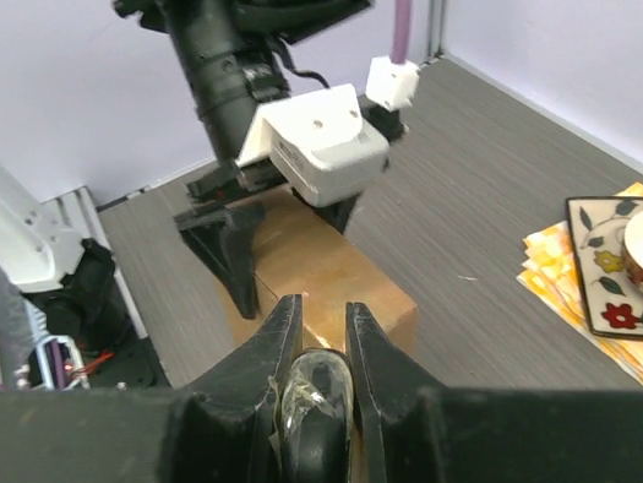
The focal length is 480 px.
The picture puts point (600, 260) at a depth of twenty-three inches.
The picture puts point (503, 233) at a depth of twenty-five inches.
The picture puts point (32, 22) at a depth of twenty-five inches.
